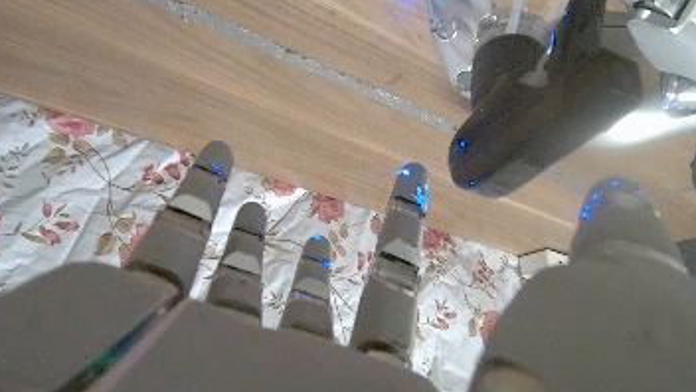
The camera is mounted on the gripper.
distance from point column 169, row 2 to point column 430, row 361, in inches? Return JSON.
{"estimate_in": 22.9}

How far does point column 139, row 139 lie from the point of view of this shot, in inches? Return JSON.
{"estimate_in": 24.1}

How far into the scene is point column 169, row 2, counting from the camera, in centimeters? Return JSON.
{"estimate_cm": 40.4}

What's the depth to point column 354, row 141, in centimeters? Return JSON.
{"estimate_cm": 58.4}

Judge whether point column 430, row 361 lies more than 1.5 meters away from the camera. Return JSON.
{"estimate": false}

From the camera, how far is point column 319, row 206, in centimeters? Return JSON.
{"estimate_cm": 72.5}

